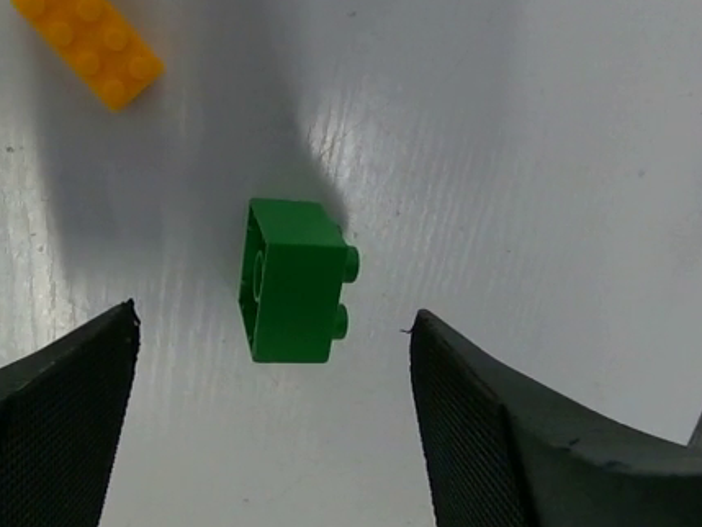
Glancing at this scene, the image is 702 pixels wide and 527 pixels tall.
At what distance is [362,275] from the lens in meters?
0.19

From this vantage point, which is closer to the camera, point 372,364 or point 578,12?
point 578,12

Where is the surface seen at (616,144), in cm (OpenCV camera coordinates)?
(7.7, -3.5, 19.1)

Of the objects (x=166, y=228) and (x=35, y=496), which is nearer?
(x=35, y=496)

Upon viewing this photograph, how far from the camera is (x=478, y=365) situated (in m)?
0.11

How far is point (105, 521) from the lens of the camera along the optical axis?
200 mm

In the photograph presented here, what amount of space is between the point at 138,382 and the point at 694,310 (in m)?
0.18

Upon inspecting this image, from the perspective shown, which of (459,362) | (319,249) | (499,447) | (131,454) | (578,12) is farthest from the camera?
(131,454)

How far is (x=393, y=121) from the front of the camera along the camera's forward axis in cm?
17.0

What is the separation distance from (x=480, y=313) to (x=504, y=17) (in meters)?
0.09

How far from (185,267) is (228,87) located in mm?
50

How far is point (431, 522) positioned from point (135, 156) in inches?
6.58

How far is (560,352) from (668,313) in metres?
0.04

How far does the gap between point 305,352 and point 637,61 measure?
122mm

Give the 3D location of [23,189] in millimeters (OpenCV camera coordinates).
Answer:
(-81, -18, 152)

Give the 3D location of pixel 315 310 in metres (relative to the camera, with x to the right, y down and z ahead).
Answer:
(-0.009, 0.011, 0.152)

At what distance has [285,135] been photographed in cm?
16.4

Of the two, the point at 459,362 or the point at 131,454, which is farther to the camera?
the point at 131,454

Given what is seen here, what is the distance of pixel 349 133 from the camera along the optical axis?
6.62 inches

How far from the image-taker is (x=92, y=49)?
13.6 centimetres

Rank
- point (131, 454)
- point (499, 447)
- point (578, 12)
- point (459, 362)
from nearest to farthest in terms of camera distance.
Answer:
point (499, 447) < point (459, 362) < point (578, 12) < point (131, 454)

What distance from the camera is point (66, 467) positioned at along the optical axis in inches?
4.05

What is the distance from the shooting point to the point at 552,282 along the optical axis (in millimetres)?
206
